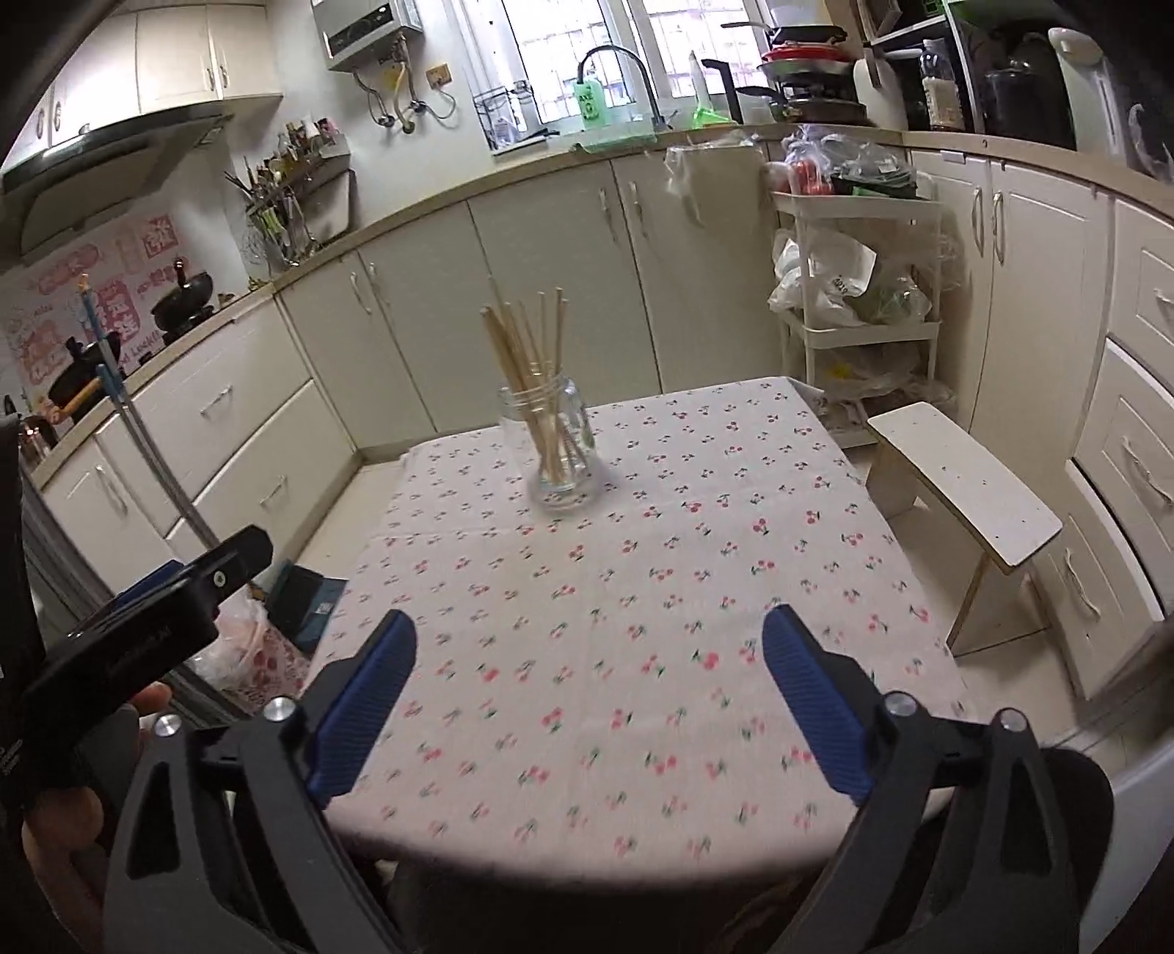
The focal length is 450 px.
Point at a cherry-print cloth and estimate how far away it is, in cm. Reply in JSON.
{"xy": [593, 720], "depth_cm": 26.8}
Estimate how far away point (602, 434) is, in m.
0.529
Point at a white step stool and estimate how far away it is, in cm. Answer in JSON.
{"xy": [923, 452], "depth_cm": 59.3}
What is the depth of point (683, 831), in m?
0.194
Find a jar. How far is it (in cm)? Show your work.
Pixel: (548, 435)
Opposite edges: (512, 452), (591, 432)
Span in the image = sqrt((591 - 512)**2 + (452 - 432)**2) = 81 px
Physical span ~ 8.3 cm
Depth = focal length * physical span / span in the image = 450 * 8.3 / 81 = 46.1 cm
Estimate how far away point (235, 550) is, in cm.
13.0
